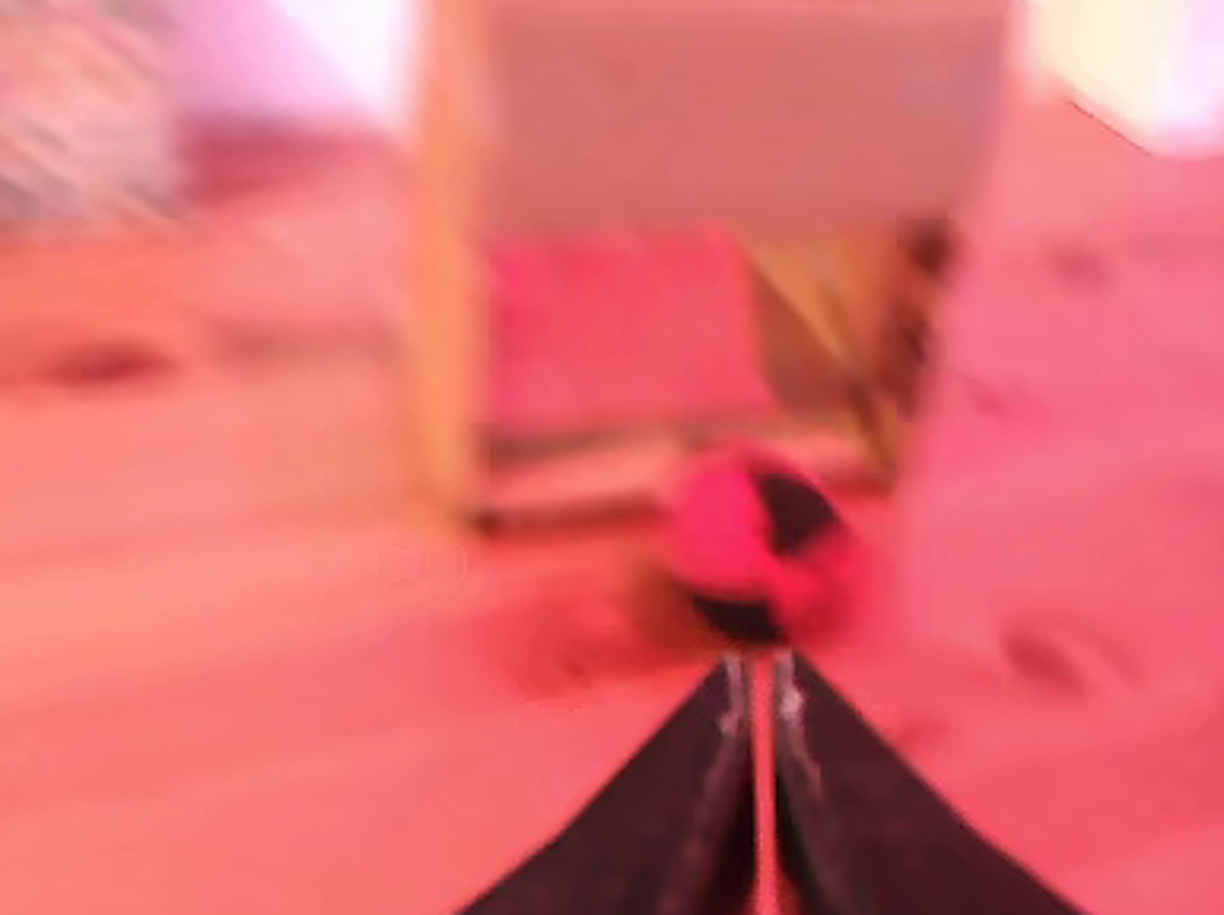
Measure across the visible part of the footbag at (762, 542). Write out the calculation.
Physical size ≈ 5.0 cm
Edge pixels: (688, 594), (829, 496)
Apparent size = √((829 − 688)² + (594 − 496)²) = 172 px
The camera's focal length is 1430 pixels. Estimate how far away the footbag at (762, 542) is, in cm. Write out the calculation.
Distance = focal length × physical size ÷ apparent size = 1430 × 5.0 ÷ 172 = 41.6 cm
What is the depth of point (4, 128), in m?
0.570
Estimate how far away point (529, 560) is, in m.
0.441
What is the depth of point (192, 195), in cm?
63.5
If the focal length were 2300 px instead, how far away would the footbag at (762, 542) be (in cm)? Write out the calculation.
Distance = focal length × physical size ÷ apparent size = 2300 × 5.0 ÷ 172 = 66.9 cm
